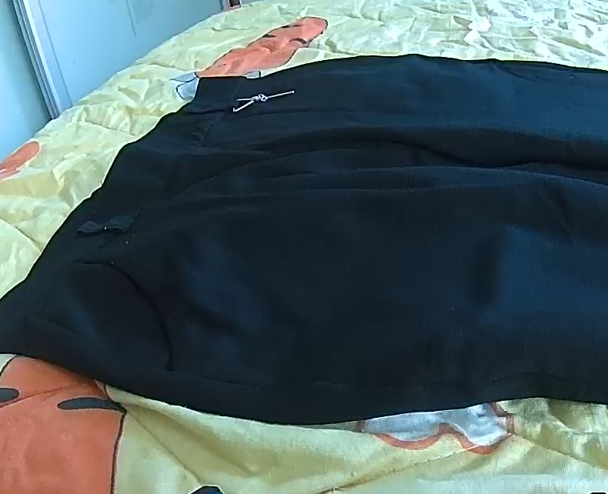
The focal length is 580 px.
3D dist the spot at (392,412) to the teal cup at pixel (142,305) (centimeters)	Not in frame.
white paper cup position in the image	No white paper cup in this image.
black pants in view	1.
